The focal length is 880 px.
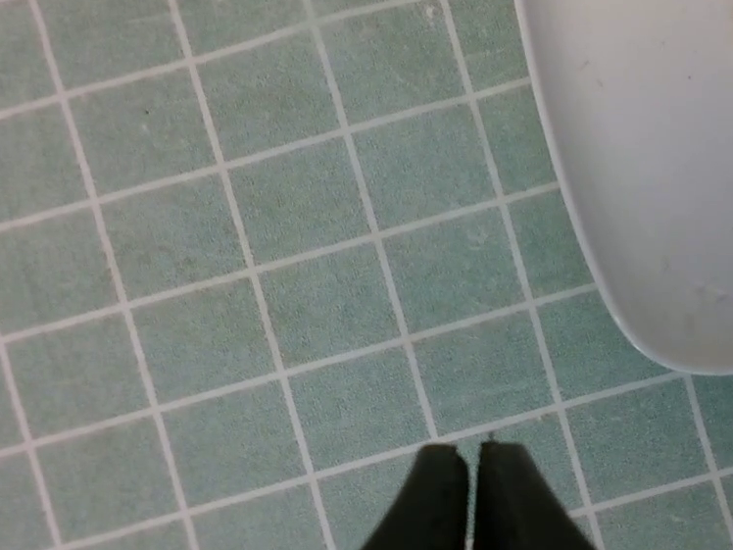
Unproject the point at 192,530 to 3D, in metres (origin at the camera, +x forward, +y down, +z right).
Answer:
(0.333, 0.094, -0.063)

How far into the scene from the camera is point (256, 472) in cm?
33.1

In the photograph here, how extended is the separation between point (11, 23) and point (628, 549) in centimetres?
29.9

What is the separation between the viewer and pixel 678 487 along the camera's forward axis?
12.46 inches

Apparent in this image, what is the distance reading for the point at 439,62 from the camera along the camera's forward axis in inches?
12.93

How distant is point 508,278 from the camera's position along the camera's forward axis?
0.325 meters

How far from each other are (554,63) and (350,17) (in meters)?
0.077

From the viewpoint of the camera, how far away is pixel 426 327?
32.7cm

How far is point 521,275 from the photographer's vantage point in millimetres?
324

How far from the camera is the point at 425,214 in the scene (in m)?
0.327

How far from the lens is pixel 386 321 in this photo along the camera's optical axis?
32.8 centimetres

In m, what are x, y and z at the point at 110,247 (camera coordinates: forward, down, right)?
(0.338, -0.010, -0.094)

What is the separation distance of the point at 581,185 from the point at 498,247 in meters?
0.038

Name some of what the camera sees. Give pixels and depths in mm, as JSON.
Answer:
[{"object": "checked cloth", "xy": [216, 319], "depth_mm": 333}]

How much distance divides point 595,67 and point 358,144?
0.091 m
